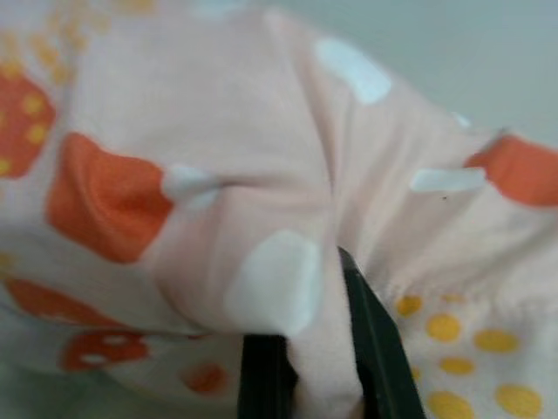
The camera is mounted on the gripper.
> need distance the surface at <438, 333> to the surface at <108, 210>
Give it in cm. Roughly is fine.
Looks like 8 cm.
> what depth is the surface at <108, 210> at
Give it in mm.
Maybe 72 mm.
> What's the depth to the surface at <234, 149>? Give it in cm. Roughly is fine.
Somewhere near 7 cm.
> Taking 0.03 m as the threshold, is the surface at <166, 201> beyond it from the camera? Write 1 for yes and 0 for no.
1
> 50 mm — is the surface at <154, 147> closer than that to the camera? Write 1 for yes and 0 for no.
0
